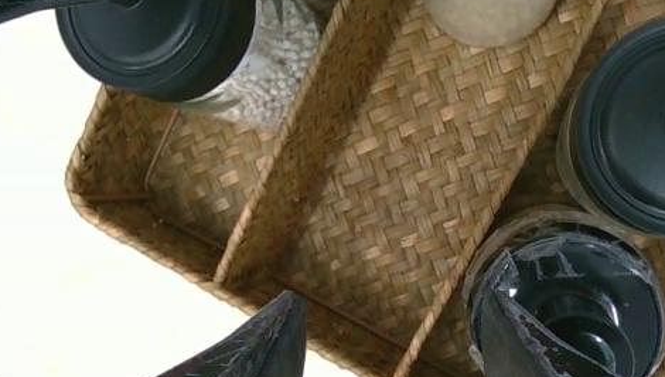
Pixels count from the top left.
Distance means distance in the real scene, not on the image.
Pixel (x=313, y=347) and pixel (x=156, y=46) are 4.9 inches apart.
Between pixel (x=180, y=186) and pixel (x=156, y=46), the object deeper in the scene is pixel (x=180, y=186).
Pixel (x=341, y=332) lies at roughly 11.1 inches from the camera.
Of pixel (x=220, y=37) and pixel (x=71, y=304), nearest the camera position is pixel (x=220, y=37).
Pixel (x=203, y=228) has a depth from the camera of 12.8 inches.
